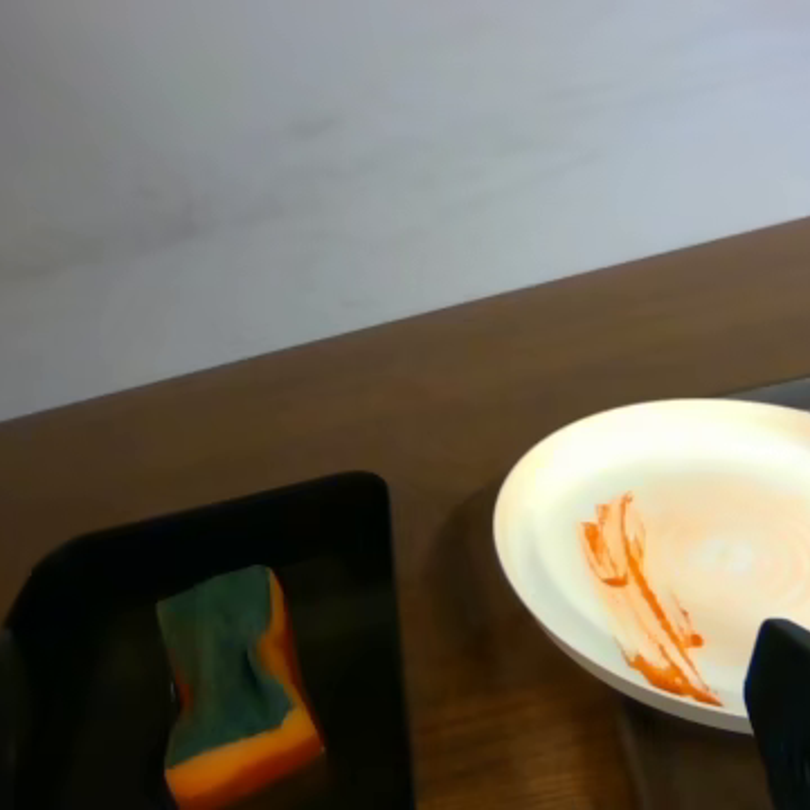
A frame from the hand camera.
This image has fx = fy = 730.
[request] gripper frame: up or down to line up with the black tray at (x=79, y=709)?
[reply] Down
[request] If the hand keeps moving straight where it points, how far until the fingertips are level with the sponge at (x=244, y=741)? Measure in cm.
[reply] Around 11.5cm
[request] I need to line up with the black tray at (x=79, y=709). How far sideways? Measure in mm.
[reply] Left by 145mm
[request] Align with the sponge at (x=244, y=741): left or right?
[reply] Left
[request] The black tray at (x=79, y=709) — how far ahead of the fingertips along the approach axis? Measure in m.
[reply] Around 0.169m
